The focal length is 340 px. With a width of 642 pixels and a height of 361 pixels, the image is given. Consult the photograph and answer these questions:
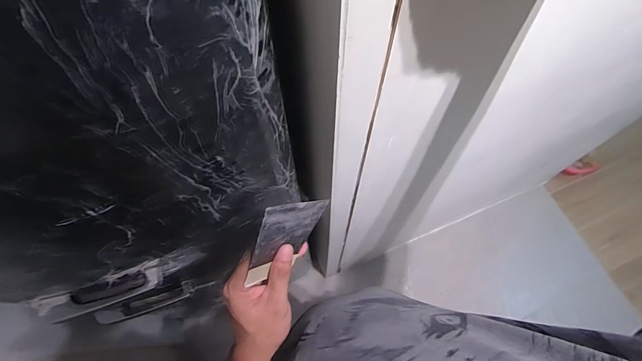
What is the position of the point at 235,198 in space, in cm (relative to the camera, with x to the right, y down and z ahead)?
(-13.7, 3.0, 55.2)

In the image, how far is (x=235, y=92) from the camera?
13.61 inches

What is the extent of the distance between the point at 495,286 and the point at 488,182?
50.7cm

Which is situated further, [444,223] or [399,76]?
[444,223]

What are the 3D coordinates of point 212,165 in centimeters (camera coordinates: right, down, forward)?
(-13.8, -1.8, 43.8)

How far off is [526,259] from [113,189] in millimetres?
1791

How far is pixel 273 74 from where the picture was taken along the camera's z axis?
37.7 cm

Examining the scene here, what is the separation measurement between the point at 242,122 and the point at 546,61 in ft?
4.841

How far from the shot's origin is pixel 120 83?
27.3 cm

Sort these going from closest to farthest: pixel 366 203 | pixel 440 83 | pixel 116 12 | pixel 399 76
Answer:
pixel 116 12 < pixel 399 76 < pixel 440 83 < pixel 366 203

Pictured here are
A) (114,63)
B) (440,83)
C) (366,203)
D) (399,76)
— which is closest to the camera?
(114,63)

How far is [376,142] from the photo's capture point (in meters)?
0.495

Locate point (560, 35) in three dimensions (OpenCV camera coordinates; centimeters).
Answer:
(87.2, -52.8, 125.3)

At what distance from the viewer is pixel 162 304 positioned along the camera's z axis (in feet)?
2.820

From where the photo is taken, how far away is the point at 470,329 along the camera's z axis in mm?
374

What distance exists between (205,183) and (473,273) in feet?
5.081

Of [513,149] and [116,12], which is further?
[513,149]

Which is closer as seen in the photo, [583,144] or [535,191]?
[583,144]

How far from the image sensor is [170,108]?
12.62 inches

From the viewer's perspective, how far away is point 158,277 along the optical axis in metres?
0.688

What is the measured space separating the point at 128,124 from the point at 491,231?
174.9 cm

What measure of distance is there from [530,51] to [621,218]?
973 mm

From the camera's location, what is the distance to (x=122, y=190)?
40.6cm
